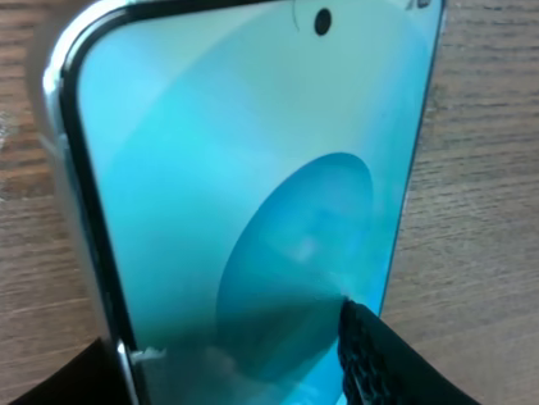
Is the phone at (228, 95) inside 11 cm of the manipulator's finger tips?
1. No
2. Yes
2.
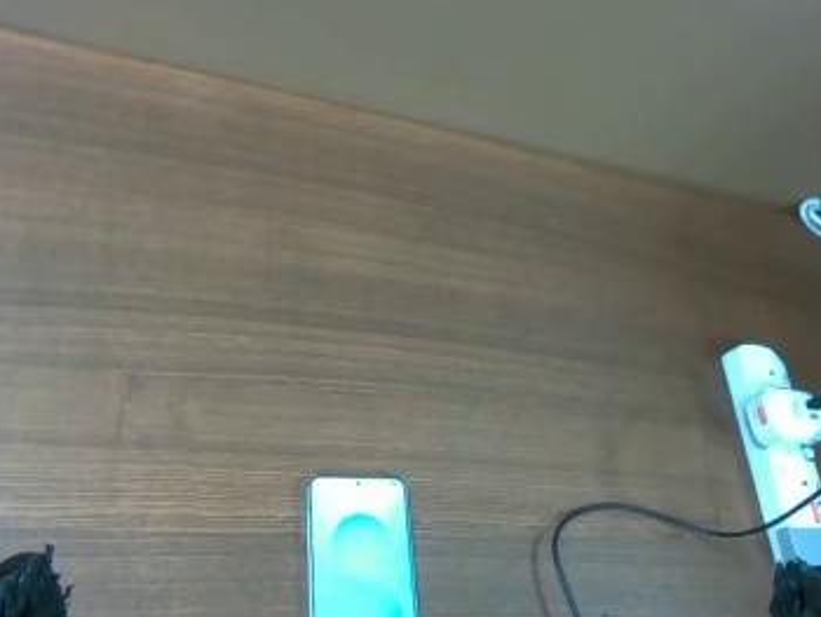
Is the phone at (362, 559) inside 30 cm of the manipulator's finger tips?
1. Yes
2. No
2.
